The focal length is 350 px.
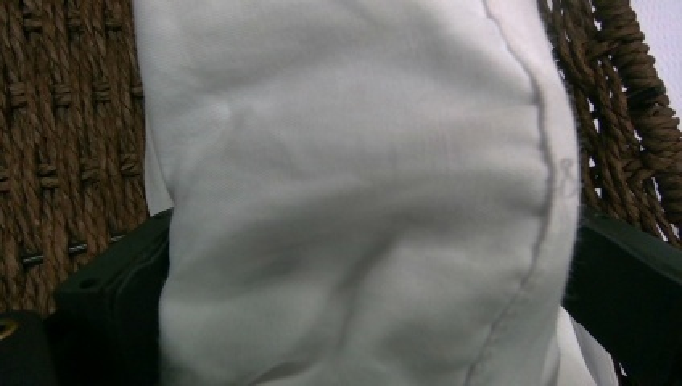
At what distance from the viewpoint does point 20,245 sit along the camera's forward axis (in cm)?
10.6

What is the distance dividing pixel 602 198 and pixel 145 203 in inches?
6.11

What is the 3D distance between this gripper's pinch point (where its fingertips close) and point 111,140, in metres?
0.092

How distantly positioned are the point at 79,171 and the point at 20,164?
0.016 metres

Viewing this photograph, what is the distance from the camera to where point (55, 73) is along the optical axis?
0.382ft

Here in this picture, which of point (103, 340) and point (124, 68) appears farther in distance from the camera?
point (124, 68)

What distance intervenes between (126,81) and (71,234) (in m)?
0.055

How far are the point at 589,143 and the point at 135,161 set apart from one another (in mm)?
156

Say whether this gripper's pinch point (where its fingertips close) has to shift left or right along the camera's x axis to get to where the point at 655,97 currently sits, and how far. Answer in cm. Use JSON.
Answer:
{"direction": "right", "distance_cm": 8.7}

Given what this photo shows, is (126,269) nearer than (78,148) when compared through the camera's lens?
Yes

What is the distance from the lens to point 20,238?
0.350 ft

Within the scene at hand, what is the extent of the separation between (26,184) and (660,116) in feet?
0.650

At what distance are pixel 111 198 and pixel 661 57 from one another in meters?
0.313

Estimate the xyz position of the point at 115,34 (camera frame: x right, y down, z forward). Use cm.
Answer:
(-8.0, -5.6, 12.3)

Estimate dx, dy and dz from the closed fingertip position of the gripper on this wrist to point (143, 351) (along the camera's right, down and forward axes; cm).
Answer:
(-4.5, 2.1, -5.2)

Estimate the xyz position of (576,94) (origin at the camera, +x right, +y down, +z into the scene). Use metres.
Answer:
(0.082, -0.034, 0.120)

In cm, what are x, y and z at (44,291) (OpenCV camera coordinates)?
(-9.0, 3.1, 10.6)

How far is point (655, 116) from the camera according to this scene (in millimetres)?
107

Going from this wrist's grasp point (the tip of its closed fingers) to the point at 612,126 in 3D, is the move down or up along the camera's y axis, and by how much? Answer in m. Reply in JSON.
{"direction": "up", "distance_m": 0.028}

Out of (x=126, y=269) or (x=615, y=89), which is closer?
(x=126, y=269)

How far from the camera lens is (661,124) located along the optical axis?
106 mm

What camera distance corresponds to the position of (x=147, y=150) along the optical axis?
119 mm

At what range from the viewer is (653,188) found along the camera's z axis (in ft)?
0.355

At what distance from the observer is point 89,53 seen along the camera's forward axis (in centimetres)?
11.9

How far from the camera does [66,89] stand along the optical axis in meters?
0.116
